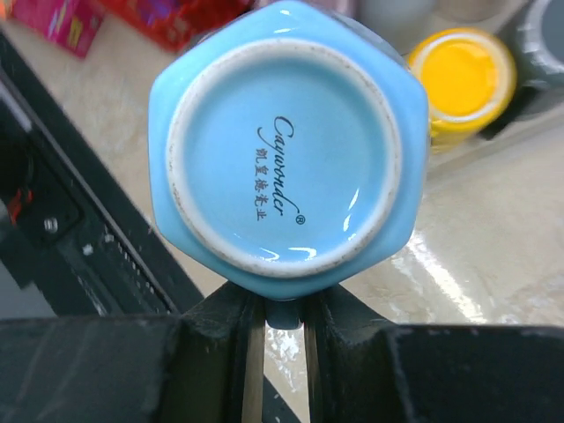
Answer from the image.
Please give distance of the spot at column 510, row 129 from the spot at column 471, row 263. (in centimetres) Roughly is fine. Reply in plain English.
The 3D distance between the spot at column 510, row 129 and the spot at column 471, row 263 comes to 14cm.
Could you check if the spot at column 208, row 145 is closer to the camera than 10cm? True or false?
true
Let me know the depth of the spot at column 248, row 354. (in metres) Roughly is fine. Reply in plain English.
In camera coordinates, the spot at column 248, row 354 has a depth of 0.07m.
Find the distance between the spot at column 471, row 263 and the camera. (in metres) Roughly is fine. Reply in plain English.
Along the camera's viewing axis, the spot at column 471, row 263 is 0.34m out.
